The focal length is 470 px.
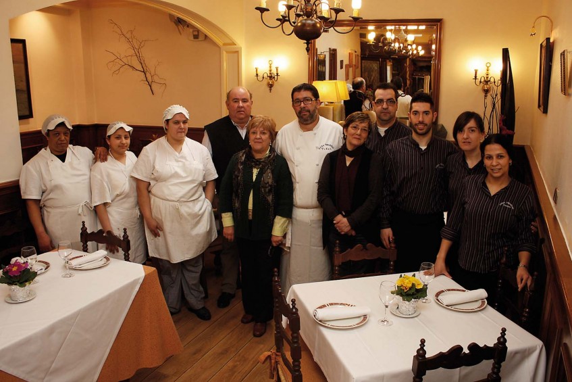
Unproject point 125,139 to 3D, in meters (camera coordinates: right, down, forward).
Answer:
(-1.12, -0.36, 3.28)

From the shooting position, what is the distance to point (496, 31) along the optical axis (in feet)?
17.8

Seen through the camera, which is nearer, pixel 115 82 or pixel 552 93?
pixel 552 93

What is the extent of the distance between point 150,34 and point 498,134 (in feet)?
18.7

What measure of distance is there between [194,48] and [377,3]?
8.56 ft

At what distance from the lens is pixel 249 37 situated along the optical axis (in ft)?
20.4

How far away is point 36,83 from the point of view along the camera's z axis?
6.20 meters

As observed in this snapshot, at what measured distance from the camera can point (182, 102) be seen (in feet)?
22.6

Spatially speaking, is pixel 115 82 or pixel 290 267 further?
pixel 115 82

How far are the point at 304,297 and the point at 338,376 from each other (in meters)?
0.50

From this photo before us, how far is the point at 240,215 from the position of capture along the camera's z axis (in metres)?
3.17

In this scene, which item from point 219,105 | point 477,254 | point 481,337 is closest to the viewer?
point 481,337

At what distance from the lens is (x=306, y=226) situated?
3178mm

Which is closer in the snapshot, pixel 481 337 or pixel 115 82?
pixel 481 337

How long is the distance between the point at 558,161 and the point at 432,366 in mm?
1653

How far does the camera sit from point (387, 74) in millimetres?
5816

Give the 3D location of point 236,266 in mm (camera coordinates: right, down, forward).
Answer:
(-406, 609, 3820)

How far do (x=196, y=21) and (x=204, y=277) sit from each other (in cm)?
335

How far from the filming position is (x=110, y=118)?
727 centimetres

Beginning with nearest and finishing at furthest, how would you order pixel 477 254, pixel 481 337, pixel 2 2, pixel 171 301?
pixel 481 337 < pixel 477 254 < pixel 2 2 < pixel 171 301

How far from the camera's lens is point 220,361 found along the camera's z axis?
119 inches

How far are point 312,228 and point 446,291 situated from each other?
1155mm

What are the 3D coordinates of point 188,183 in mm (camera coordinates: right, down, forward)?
(-680, -52, 3285)
